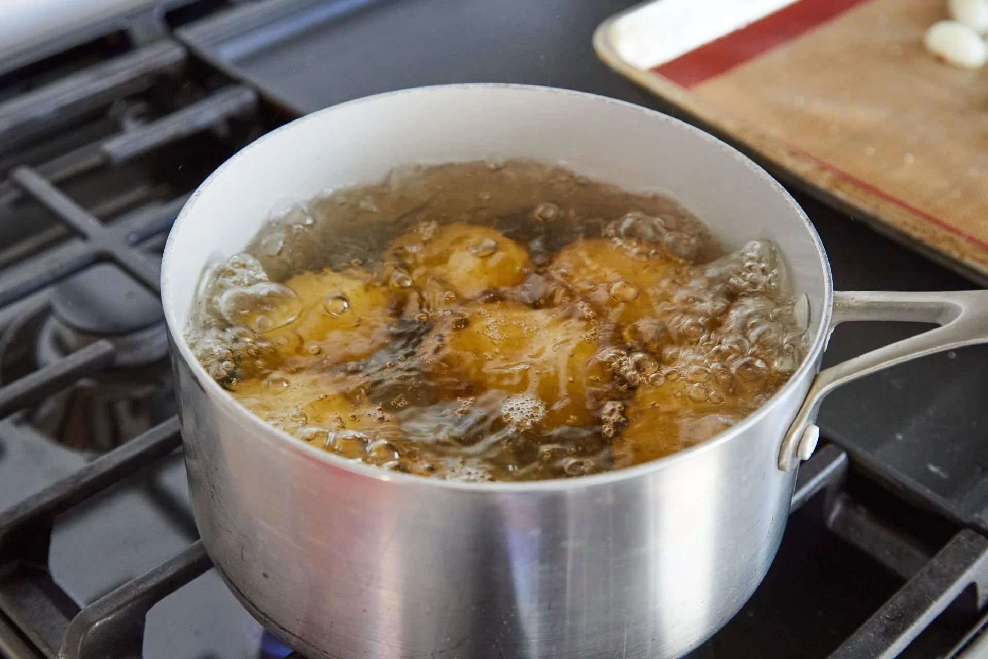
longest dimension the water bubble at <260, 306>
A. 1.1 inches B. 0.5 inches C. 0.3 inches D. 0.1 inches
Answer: A. 1.1 inches
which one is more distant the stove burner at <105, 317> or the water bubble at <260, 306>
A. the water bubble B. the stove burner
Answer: B. the stove burner
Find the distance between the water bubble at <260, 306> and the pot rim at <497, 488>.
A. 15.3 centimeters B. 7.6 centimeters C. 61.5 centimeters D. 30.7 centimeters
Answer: A. 15.3 centimeters
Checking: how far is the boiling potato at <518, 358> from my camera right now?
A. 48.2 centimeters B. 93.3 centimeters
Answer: A. 48.2 centimeters
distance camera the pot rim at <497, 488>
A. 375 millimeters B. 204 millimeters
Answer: A. 375 millimeters
